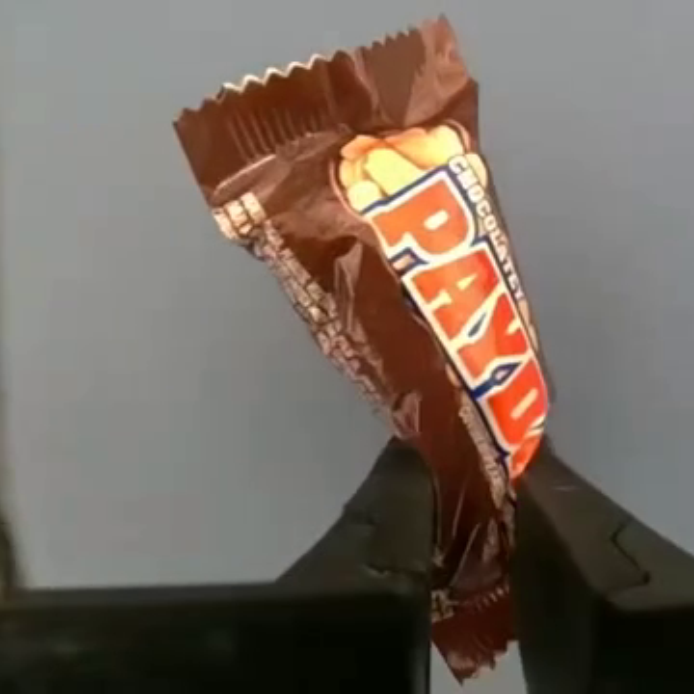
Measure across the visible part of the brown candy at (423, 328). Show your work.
Real size ≈ 6.9 cm
Opposite edges: (304, 62), (514, 530)
Size in the image = √((514 - 304)² + (530 - 62)²) = 513 px
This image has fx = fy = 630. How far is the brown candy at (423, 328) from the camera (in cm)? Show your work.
Depth = focal length × real size / size in the image = 630 × 6.9 / 513 = 8.5 cm
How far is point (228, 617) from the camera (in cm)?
3.5
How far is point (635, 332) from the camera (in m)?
0.12
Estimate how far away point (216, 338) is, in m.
0.13
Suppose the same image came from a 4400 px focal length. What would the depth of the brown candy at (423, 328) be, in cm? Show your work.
Depth = focal length × real size / size in the image = 4400 × 6.9 / 513 = 59.2 cm
